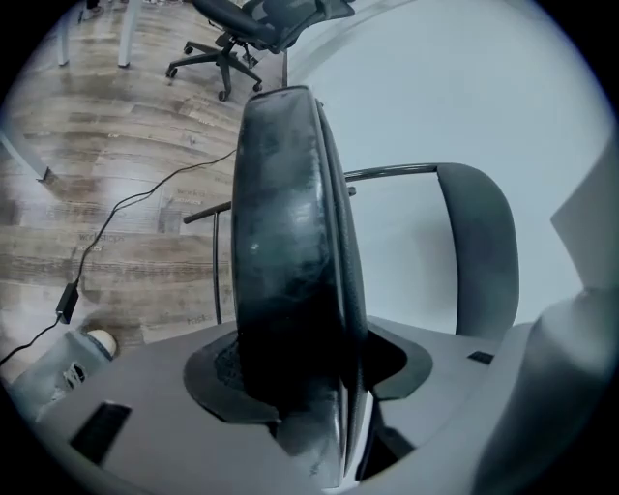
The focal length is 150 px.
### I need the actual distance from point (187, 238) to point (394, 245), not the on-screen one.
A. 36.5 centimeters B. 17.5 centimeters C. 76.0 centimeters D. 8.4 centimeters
C. 76.0 centimeters

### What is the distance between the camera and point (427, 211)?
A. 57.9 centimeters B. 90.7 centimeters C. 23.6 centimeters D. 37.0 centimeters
D. 37.0 centimeters

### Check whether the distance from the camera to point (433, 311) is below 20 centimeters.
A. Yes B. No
B. No

